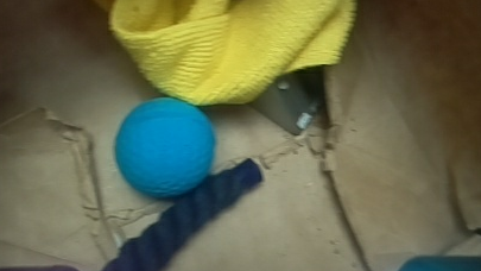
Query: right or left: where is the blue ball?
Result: left
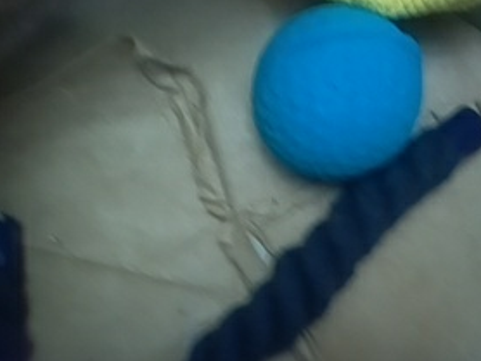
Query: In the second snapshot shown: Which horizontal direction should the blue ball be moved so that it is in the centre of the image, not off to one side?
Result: left
